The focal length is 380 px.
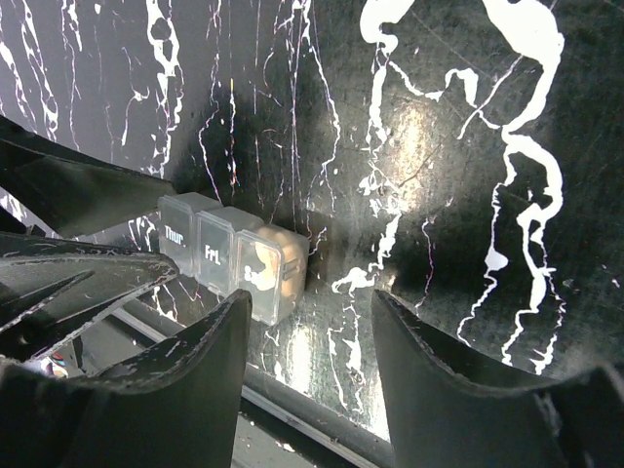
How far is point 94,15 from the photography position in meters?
0.227

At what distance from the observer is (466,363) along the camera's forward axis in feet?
0.261

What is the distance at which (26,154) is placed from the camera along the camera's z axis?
0.601ft

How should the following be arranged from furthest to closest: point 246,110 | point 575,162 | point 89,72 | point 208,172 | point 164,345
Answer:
point 89,72 → point 208,172 → point 246,110 → point 575,162 → point 164,345

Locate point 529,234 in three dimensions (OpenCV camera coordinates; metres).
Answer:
(0.068, -0.001, 0.120)

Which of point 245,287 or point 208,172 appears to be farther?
point 208,172

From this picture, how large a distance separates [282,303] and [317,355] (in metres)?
0.042

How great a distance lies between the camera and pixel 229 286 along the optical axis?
0.181m

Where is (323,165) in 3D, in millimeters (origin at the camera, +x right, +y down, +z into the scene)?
(3, -30, 160)

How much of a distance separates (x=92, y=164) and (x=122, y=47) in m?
0.076

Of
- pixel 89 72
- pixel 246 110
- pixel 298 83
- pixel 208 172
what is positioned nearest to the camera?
pixel 298 83

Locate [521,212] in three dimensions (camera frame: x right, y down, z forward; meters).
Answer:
(0.065, -0.008, 0.120)

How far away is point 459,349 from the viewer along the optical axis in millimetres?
87

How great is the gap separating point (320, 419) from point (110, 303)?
0.434ft

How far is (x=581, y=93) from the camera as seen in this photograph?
0.340 feet

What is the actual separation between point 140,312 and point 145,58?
0.192 meters

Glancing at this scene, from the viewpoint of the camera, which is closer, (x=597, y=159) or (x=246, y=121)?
(x=597, y=159)

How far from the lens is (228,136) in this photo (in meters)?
0.188

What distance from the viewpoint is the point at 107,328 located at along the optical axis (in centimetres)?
33.1

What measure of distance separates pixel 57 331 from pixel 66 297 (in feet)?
0.064

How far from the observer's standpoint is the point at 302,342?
0.195 meters

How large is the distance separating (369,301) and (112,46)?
210 millimetres

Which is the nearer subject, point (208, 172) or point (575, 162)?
point (575, 162)
